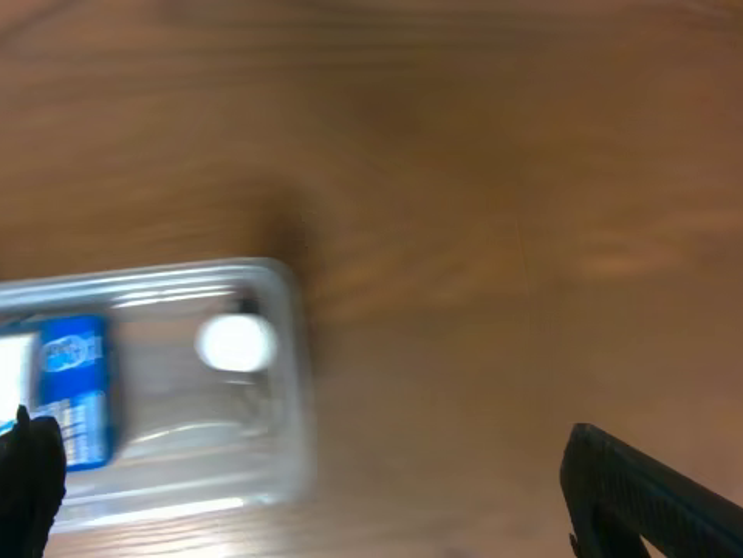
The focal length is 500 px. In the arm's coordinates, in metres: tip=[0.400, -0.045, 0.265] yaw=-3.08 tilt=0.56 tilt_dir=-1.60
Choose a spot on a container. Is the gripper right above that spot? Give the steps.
Container: pixel (280, 406)
Going straight down, the gripper lands at: (293, 371)
Gap right in the image ≈ -0.008 m
Gap up in the image ≈ -0.026 m
Image right, in the arm's axes = (cos(yaw), sin(yaw)) = (cos(-3.08), sin(-3.08)) = (-0.998, -0.062)
Image up, in the arm's axes = (-sin(yaw), cos(yaw)) = (0.062, -0.998)
Move = gap right × image right + gap up × image up = -0.008 × (-0.998, -0.062) + (-0.026) × (0.062, -0.998) = (0.006, 0.026) m
New position = tip + move = (0.400, -0.045) + (0.006, 0.026) = (0.406, -0.019) m
Distance to move = √(0.006² + 0.026²) = 0.027 m
Lined up (within 0.02 m)? 0.027 ≥ 0.02, so no
